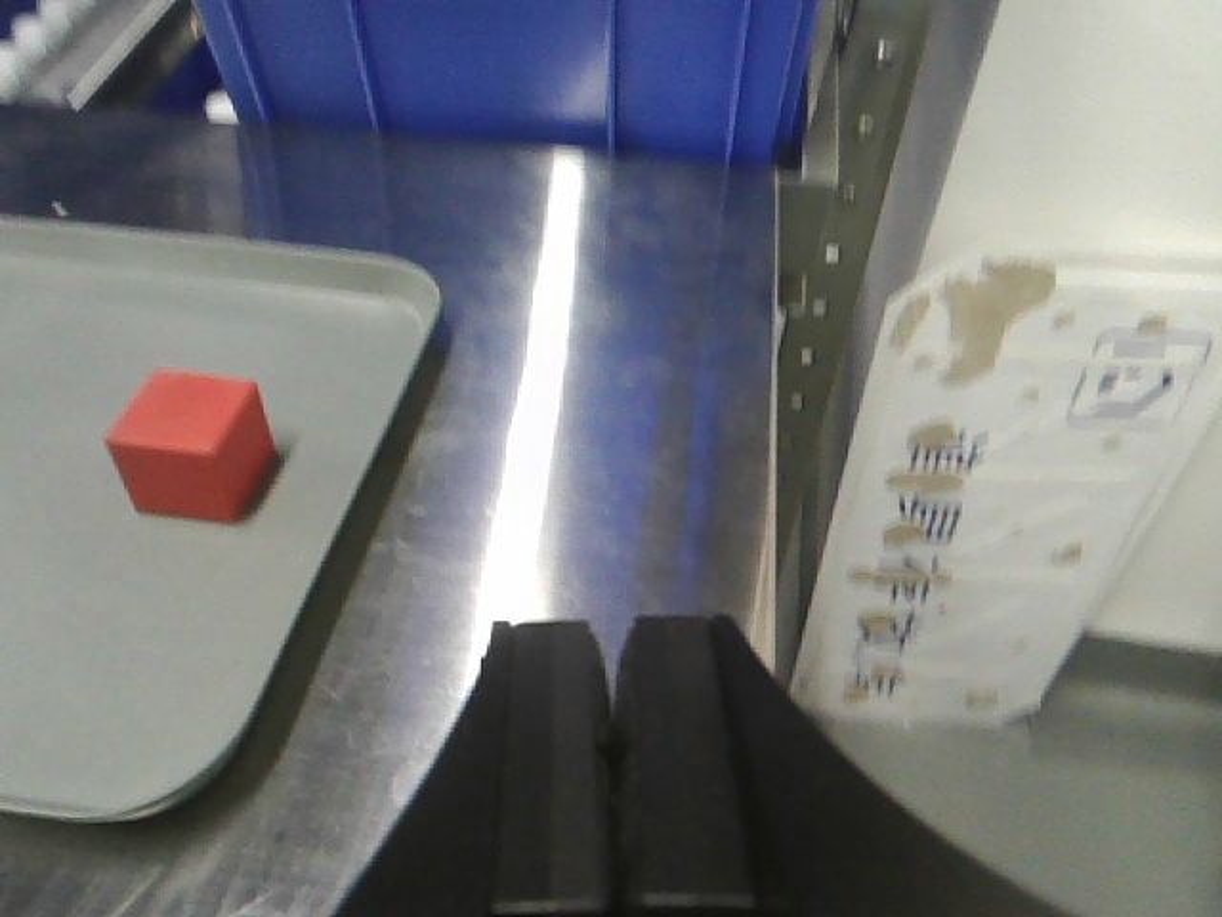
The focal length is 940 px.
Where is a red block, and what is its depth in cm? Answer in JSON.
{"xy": [193, 449], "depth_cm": 27.8}
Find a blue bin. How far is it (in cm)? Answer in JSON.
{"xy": [690, 77], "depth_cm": 45.6}
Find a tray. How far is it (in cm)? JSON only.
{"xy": [146, 625], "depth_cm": 27.8}
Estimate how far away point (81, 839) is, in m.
0.236
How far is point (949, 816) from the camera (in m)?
1.135
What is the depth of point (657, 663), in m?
0.102
